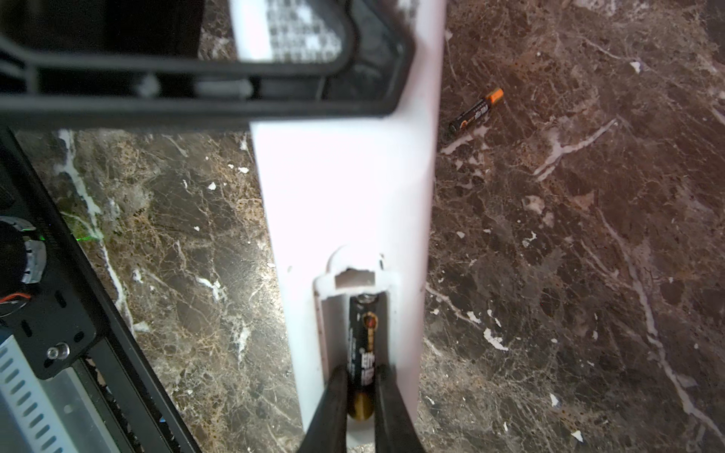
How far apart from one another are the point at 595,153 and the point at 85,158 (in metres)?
0.433

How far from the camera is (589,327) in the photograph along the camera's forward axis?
7.45 inches

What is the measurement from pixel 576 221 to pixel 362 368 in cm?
20.2

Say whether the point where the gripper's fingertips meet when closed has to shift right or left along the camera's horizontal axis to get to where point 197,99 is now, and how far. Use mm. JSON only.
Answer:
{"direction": "left", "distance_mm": 31}

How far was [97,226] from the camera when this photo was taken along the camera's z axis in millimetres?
230

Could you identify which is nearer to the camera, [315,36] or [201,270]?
[315,36]

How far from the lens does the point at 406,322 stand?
79mm

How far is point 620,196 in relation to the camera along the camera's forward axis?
0.190 meters

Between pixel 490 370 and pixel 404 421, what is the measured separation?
0.543 feet

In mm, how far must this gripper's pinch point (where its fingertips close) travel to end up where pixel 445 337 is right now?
127

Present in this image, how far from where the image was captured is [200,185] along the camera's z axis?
0.222m

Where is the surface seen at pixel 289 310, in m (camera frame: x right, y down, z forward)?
(-0.021, 0.021, 0.078)

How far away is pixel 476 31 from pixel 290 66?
0.224 meters

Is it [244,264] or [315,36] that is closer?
[315,36]

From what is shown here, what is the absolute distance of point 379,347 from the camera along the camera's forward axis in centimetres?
8.9

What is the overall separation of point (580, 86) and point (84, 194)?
430mm

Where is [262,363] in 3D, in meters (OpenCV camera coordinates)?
(-0.081, 0.100, 0.212)

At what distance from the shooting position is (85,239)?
23.0 centimetres

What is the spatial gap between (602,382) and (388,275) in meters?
0.225

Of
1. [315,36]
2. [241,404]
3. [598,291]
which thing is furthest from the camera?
[241,404]

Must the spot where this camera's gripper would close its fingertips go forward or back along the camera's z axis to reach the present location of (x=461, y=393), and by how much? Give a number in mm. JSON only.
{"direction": "forward", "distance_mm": 102}

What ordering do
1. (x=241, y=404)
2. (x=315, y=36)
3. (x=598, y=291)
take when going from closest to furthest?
(x=315, y=36) → (x=598, y=291) → (x=241, y=404)

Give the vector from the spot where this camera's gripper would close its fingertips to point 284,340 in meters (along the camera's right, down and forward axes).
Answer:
(-0.061, 0.031, 0.116)

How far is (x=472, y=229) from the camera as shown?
199 millimetres

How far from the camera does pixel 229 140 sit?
0.220 metres

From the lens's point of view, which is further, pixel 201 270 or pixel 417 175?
pixel 201 270

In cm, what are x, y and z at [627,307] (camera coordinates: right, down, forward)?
(19.8, 5.0, 18.7)
